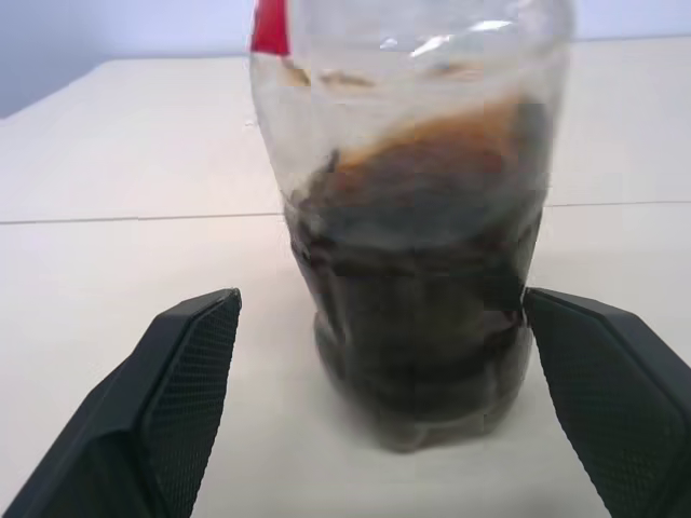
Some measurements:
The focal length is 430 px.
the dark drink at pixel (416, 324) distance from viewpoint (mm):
91
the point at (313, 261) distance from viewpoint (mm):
93
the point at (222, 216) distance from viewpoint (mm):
222
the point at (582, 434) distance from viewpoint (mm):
76
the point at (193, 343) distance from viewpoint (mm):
73
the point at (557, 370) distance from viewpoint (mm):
84
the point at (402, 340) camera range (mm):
94
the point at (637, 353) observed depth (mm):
66
